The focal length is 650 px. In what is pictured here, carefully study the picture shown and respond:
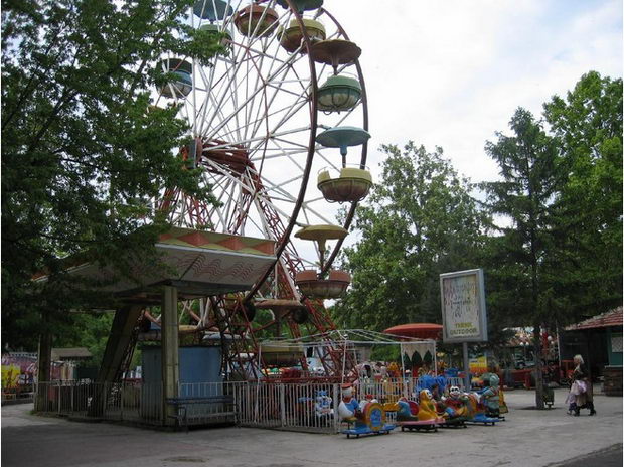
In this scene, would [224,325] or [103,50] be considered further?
[224,325]

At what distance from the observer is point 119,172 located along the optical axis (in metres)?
12.5

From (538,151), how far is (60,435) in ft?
56.1

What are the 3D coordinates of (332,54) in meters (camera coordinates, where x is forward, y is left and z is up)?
(19.97, -0.63, 5.48)

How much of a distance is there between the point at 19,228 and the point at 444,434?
971 centimetres

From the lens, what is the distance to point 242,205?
2198cm

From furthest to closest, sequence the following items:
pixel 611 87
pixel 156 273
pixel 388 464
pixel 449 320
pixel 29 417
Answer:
pixel 611 87 > pixel 29 417 > pixel 449 320 > pixel 156 273 > pixel 388 464

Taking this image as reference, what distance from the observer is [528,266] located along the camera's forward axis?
21.8m

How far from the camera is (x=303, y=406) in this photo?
1596 cm

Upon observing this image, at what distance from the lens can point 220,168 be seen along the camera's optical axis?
21.9 metres

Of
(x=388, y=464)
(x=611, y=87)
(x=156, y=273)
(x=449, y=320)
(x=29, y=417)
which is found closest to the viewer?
(x=388, y=464)

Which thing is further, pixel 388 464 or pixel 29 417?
pixel 29 417

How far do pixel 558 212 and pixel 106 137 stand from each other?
49.7ft

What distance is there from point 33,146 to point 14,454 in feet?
19.8

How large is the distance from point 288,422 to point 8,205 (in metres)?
8.79

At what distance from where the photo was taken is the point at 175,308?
17172 millimetres

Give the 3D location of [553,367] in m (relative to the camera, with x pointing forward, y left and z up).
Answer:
(33.91, -12.54, -6.99)

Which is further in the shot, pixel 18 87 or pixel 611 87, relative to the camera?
pixel 611 87

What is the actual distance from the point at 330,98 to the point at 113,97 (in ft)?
26.6

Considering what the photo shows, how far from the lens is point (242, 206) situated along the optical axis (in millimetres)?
21953

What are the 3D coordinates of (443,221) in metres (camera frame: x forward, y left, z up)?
(37.50, -7.56, 0.67)

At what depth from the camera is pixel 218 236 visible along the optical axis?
16.7 meters

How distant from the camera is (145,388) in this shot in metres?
17.7
